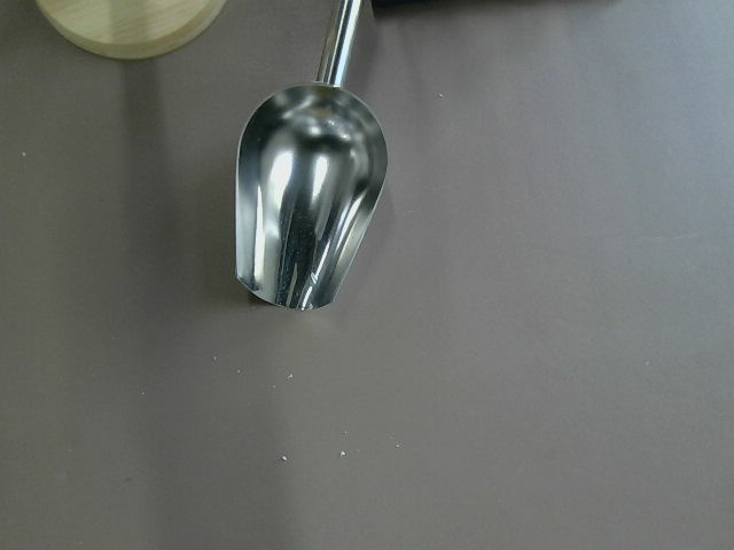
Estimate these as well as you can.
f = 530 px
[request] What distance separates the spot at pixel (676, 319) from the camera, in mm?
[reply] 376
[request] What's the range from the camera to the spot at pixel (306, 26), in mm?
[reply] 392
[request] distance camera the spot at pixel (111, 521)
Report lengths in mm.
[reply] 357
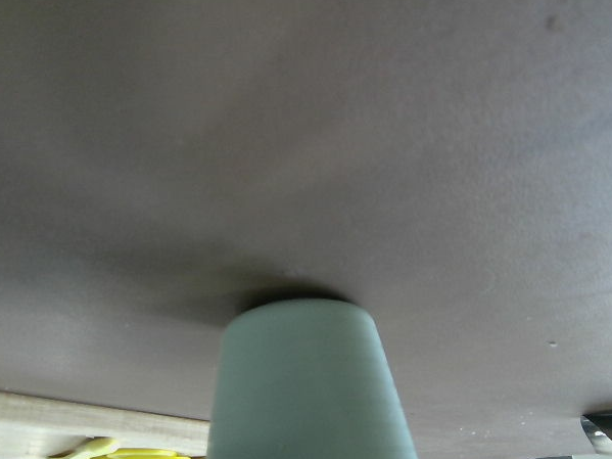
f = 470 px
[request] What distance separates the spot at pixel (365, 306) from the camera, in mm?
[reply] 175
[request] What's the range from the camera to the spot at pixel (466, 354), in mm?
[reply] 234
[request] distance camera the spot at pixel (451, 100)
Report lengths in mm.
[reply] 88
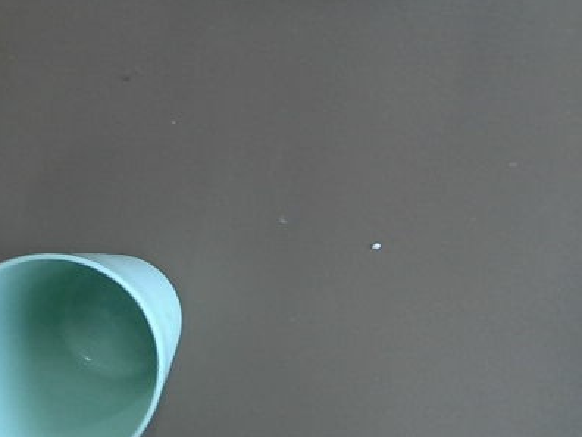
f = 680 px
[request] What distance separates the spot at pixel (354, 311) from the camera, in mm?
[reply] 310
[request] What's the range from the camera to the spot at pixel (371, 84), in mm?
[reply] 303
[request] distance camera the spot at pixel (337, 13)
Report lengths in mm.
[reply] 302
